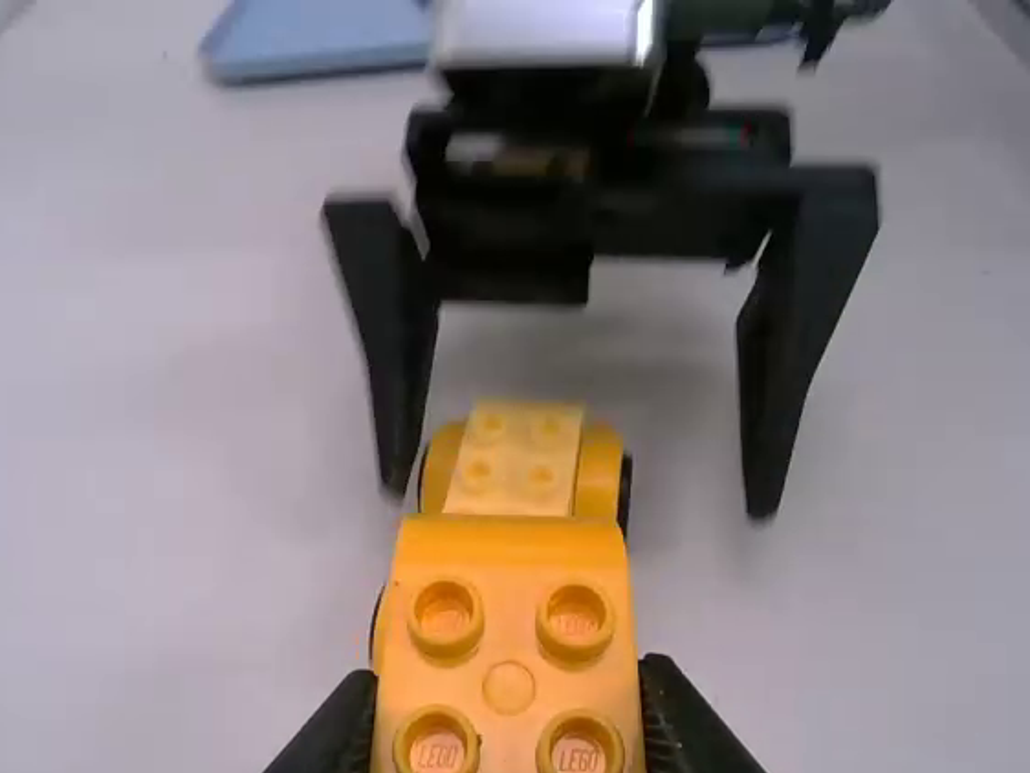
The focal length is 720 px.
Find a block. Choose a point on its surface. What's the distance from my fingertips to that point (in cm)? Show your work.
Where the fingertips would meet: pixel (495, 706), depth ≈ 9.5 cm
Block: pixel (512, 685), depth ≈ 8.6 cm
Ahead = object depth - fingertip depth = 8.6 - 9.5 = -0.9 cm
Right of the fingertips ≈ 0.2 cm
Down from the fingertips ≈ -0.5 cm
Total distance = √(ahead² + right² + down²) = √((-0.9)² + 0.2² + (-0.5)²) = 1.0 cm
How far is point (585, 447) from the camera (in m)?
0.197
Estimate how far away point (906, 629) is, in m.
0.192
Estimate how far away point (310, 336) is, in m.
0.290
